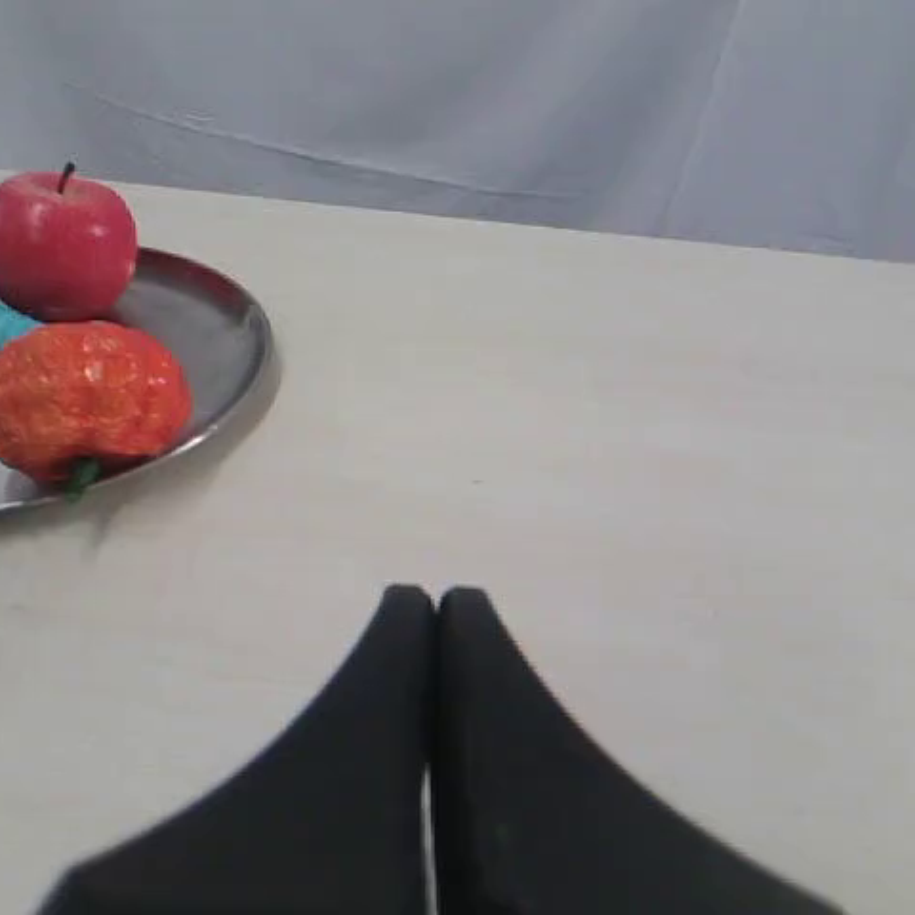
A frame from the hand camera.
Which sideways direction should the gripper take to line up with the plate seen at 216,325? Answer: Left
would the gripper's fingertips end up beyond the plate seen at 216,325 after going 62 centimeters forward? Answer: Yes
